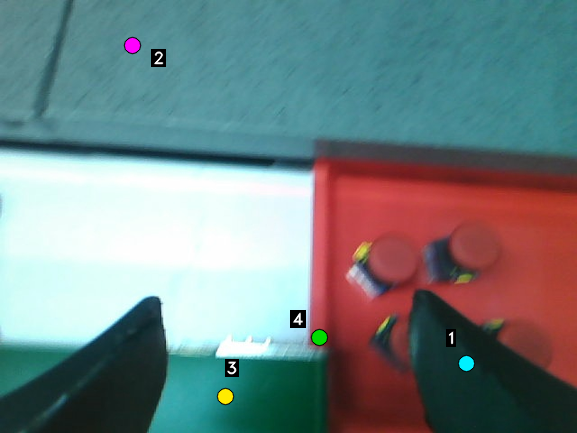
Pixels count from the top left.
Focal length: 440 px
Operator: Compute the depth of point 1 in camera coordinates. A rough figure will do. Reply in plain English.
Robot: Roughly 8 cm.
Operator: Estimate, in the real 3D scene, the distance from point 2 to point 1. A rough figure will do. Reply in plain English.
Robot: 35 cm or so.
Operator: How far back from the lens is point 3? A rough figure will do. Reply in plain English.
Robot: The camera is 30 cm from point 3.
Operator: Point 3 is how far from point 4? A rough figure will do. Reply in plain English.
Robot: roughly 8 cm
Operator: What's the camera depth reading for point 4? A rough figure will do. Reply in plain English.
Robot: Depth: 35 cm.
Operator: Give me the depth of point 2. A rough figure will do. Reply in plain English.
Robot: Point 2 sits about 36 cm away.
